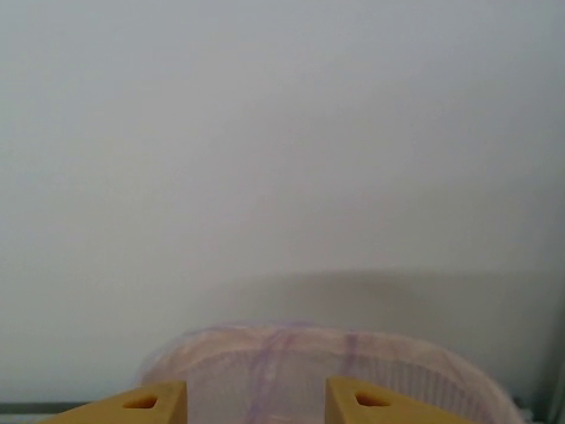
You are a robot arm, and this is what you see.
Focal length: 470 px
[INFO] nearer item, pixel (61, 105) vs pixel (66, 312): Pixel (61, 105)
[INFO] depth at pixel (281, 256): 533 mm
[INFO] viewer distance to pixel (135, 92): 434 mm
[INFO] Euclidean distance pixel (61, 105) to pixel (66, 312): 303 mm
